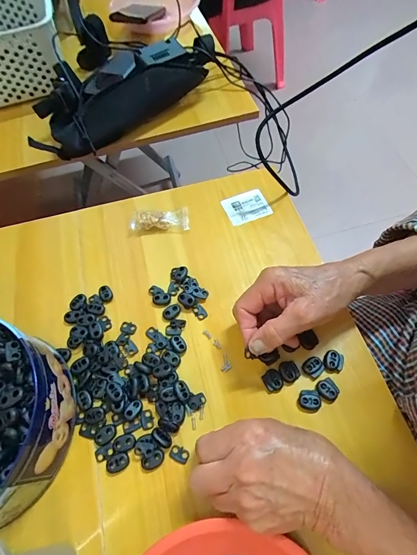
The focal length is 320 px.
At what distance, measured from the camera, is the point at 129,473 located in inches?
11.90

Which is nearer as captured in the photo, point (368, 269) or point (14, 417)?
point (14, 417)

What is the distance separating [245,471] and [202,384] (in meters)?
0.109

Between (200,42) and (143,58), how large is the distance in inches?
4.72

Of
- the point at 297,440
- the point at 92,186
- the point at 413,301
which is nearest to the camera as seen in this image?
the point at 297,440

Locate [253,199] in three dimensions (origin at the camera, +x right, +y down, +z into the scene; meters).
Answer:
(0.063, -0.110, 0.453)

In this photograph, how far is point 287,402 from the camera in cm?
32.7

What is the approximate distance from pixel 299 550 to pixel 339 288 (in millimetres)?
213

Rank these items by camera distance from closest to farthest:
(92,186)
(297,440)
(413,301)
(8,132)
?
(297,440) → (413,301) → (8,132) → (92,186)

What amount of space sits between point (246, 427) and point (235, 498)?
0.050m

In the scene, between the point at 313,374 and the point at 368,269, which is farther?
the point at 313,374

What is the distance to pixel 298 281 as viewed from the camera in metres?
0.294

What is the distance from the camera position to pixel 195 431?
31.6cm

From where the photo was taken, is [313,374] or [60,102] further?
[60,102]

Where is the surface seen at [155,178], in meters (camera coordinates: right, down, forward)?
(-0.184, -0.347, 1.127)

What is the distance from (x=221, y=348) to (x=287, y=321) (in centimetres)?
9.5

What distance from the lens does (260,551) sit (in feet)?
0.863

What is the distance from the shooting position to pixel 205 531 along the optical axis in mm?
259

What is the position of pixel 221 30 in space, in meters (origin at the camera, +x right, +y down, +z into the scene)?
(0.042, -0.803, 1.051)

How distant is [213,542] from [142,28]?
2.601 feet

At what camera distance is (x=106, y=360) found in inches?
13.71

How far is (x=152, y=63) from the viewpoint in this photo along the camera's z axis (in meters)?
0.489

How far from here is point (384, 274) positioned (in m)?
0.315
